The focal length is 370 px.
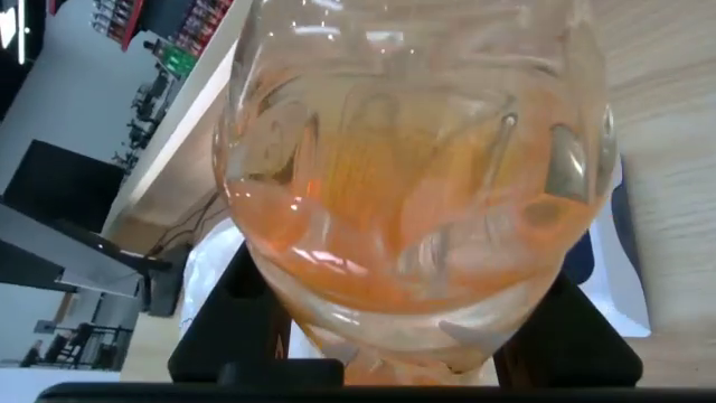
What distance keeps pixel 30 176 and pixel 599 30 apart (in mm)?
3332

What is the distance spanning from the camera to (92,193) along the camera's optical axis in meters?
2.80

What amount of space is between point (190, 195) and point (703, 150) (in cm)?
94.3

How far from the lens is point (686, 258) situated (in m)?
0.17

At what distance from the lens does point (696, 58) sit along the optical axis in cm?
19.4

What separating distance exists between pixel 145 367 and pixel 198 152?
1.758 feet

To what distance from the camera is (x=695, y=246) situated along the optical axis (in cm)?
17.3

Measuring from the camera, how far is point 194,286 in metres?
0.44

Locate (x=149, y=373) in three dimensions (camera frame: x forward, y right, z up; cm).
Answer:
(83.1, -46.7, -39.0)

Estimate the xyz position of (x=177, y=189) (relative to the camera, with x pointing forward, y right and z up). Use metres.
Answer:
(0.881, -0.427, 0.031)

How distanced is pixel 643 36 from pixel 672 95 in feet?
0.15

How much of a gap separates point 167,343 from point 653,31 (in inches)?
36.13

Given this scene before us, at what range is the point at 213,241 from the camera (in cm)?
44.5

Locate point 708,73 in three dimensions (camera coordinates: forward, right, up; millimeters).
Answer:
(188, 184, 67)

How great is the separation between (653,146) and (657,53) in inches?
2.28

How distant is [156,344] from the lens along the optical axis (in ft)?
2.81

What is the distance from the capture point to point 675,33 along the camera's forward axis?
20.5cm

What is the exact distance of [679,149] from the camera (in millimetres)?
188
